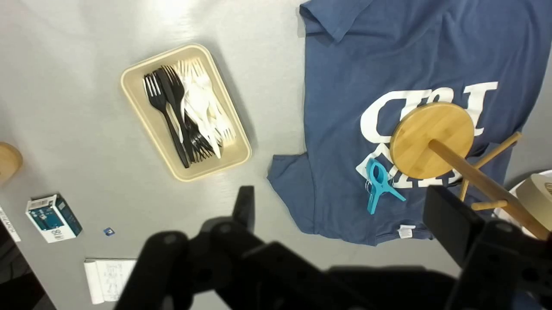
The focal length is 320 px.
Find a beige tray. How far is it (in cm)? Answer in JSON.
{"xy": [235, 151], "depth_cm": 60.2}
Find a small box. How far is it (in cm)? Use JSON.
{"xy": [53, 219], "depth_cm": 64.2}
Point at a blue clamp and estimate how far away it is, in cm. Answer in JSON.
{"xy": [379, 185], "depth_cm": 66.8}
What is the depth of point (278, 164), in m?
0.645
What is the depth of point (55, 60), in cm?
53.4
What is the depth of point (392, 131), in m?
0.633
